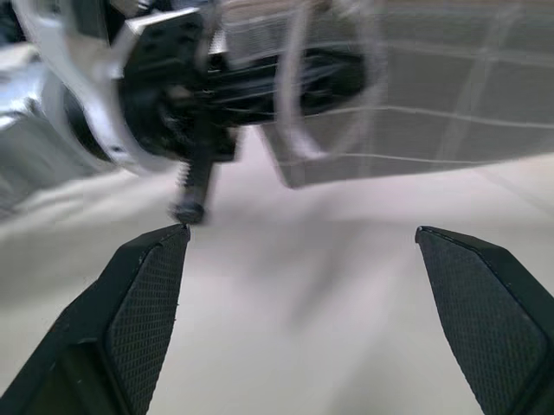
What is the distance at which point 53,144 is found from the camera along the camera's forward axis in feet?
0.54

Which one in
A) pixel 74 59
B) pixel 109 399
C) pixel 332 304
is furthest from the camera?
pixel 332 304

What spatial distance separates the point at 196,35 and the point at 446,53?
96mm

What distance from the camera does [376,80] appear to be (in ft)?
0.43

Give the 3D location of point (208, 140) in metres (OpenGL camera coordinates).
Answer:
(-0.027, 0.028, -0.143)

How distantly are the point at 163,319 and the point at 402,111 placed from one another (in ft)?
0.41

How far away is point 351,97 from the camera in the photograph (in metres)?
0.13

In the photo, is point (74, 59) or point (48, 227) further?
point (48, 227)

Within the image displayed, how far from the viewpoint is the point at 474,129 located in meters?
0.15

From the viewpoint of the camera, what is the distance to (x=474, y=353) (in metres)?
0.07

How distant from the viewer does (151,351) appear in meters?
0.07

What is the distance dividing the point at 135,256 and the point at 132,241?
0.034 feet

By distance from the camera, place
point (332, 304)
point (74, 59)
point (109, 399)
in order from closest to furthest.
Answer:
point (109, 399) < point (74, 59) < point (332, 304)

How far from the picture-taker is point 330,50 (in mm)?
120

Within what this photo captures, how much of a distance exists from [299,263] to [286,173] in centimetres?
6.1

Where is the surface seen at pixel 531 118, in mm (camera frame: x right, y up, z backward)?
(114, 39, -149)

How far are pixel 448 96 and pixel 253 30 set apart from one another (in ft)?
0.28

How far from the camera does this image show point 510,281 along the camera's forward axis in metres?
0.07

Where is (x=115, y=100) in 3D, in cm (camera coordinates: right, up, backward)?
(-6.3, 4.2, -13.6)

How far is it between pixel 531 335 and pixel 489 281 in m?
0.01

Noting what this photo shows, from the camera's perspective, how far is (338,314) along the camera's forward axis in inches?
7.58

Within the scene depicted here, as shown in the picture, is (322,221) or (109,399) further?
(322,221)

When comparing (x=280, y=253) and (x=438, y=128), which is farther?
(x=280, y=253)
